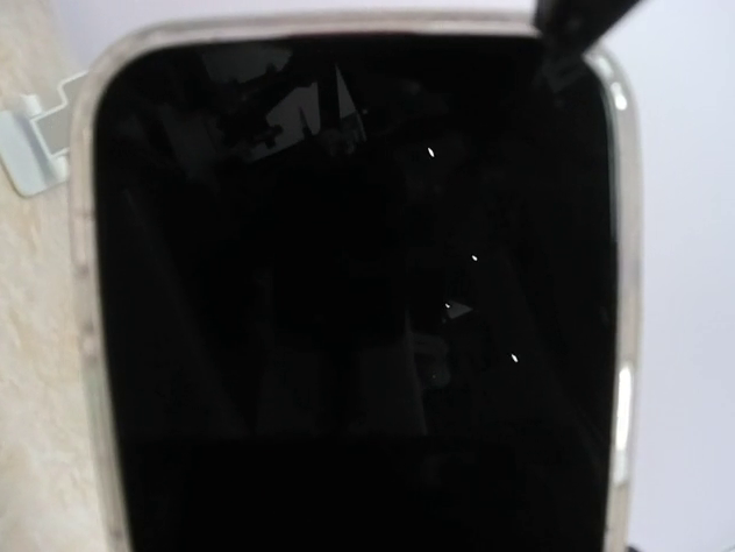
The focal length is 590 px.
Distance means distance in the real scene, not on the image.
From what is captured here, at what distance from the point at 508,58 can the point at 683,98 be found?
0.680m

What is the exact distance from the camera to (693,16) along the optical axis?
2.018ft

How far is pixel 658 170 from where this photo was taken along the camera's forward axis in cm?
63.7

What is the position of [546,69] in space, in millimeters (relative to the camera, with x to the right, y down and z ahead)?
(23, -26, 72)

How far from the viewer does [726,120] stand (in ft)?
2.073

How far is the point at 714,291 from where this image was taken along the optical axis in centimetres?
65.7

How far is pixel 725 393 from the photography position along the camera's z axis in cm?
67.4

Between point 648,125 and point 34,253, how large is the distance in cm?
62.7

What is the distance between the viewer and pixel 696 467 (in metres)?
0.686

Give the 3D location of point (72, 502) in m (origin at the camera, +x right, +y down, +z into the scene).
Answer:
(-0.172, 0.132, 0.311)

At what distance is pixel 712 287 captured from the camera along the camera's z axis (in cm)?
65.6

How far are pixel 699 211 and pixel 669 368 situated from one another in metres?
0.191

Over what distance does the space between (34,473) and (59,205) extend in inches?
9.13

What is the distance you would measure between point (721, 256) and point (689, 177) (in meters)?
0.105

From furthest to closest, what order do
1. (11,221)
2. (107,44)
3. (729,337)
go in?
(729,337) → (107,44) → (11,221)

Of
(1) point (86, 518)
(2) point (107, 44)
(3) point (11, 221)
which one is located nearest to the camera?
(1) point (86, 518)

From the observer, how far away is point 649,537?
0.696m

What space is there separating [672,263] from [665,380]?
0.141m

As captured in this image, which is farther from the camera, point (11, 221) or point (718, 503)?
point (718, 503)

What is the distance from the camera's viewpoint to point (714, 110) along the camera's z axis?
63.0 cm

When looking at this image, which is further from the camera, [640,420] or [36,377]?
[640,420]

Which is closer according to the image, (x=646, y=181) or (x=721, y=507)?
(x=646, y=181)

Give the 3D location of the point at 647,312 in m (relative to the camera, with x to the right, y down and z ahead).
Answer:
(0.328, 0.043, 0.657)
